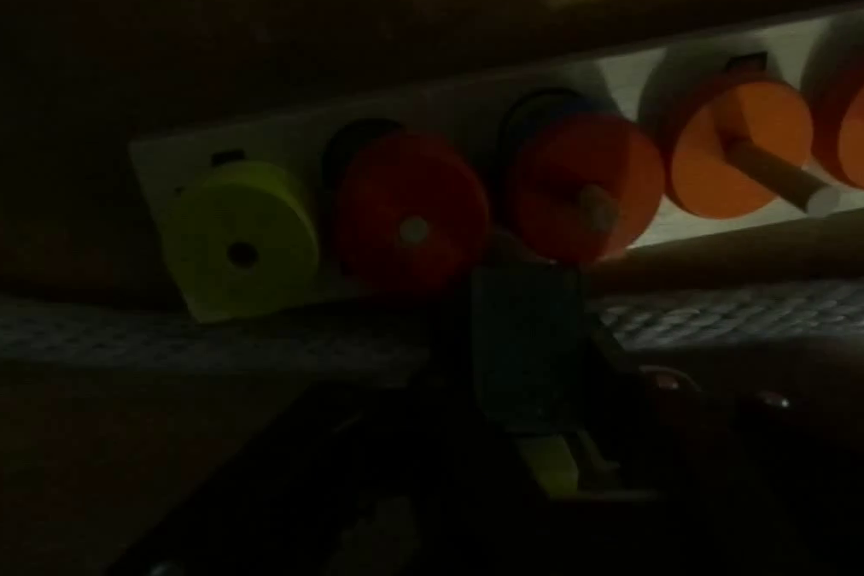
The distance separating the peg board @ (643, 80) and the yellow-green disc @ (242, 238) is roughly 0.105 m.
In reality, the yellow-green disc @ (242, 238) is 0.036 m wide.
